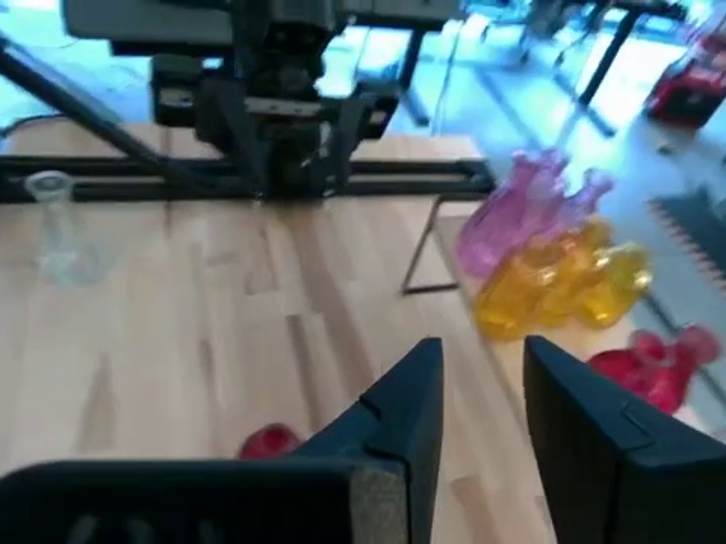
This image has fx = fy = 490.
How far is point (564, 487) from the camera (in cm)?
8.1
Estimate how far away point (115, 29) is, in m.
0.86
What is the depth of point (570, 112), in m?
3.37
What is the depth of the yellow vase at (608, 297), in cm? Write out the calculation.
Actual size ≈ 9.7 cm
Endpoints: (594, 326), (635, 245)
Size in the image = √((635 − 594)² + (326 − 245)²) = 91 px
Depth = focal length × actual size ÷ size in the image = 490 × 9.7 ÷ 91 = 52.2 cm
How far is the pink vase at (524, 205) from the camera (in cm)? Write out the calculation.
Actual size ≈ 15.8 cm
Endpoints: (475, 276), (560, 153)
Size in the image = √((560 − 475)² + (276 − 153)²) = 150 px
Depth = focal length × actual size ÷ size in the image = 490 × 15.8 ÷ 150 = 51.6 cm
